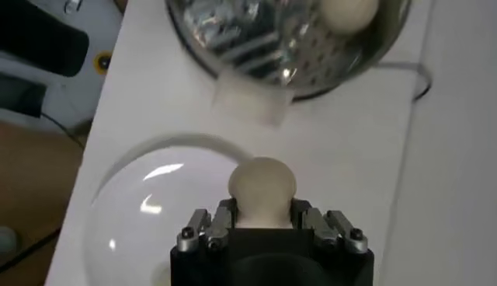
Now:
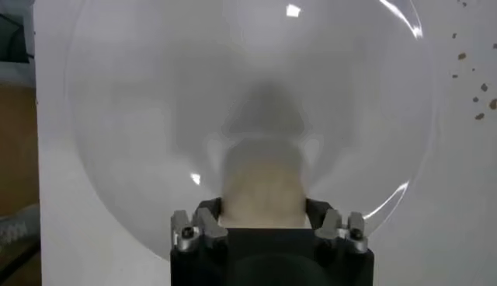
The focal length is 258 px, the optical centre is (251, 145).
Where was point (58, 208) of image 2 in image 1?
[59, 276]
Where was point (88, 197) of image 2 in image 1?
[78, 271]
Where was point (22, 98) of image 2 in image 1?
[18, 131]
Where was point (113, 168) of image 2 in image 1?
[99, 261]
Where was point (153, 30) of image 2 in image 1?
[139, 192]
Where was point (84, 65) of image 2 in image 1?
[99, 207]
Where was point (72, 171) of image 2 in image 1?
[74, 255]
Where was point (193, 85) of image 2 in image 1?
[153, 222]
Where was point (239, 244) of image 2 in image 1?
on the gripper
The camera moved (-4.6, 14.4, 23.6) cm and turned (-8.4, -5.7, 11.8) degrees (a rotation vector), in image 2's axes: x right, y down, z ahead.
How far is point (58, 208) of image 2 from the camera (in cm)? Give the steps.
Match in image 1: (59, 276)
Lens distortion: small
Corrected for the turn = (59, 276) rotated by (8.4, 5.7, -11.8) degrees = (130, 255)
Disparity in x = 130 − 58 = 72 px
Pixels from centre = 130 − 251 = -121 px
Depth = (focal length × move right − pixels from centre × move ahead) / disparity = (258 × (-4.6) − (-121) × 23.6) / 72 = (-1186.8 − (-2855.6)) / 72 = 1668.8 / 72 = 23.2 cm
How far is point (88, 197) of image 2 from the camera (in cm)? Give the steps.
Match in image 1: (78, 271)
Lens distortion: small
Corrected for the turn = (78, 271) rotated by (8.4, 5.7, -11.8) degrees = (144, 248)
Disparity in x = 144 − 88 = 56 px
Pixels from centre = 144 − 251 = -107 px
Depth = (focal length × move right − pixels from centre × move ahead) / disparity = (258 × (-4.6) − (-107) × 23.6) / 56 = (-1186.8 − (-2525.2)) / 56 = 1338.4 / 56 = 23.9 cm
